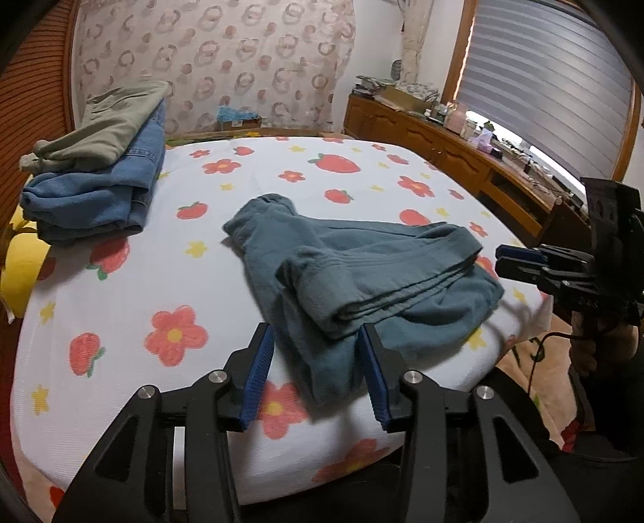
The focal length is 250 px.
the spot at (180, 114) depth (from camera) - 132.8 centimeters.
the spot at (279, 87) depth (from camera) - 147.8 centimeters.
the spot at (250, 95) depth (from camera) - 144.8 centimeters.
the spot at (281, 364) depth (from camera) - 13.5 centimeters.
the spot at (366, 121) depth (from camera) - 165.5 centimeters.
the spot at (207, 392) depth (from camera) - 6.7 centimeters.
